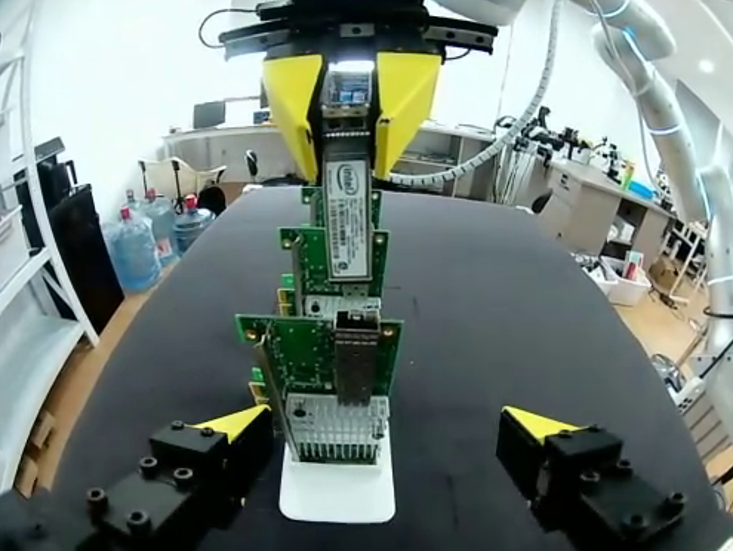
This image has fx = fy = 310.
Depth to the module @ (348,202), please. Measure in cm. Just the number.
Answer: 10.8
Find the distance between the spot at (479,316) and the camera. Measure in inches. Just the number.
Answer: 14.0
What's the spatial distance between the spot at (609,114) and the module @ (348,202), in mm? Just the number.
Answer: 3645
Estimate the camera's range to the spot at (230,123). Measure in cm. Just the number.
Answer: 226.4
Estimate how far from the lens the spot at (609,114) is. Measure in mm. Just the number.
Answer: 2171
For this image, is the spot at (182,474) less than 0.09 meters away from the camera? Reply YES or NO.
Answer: YES
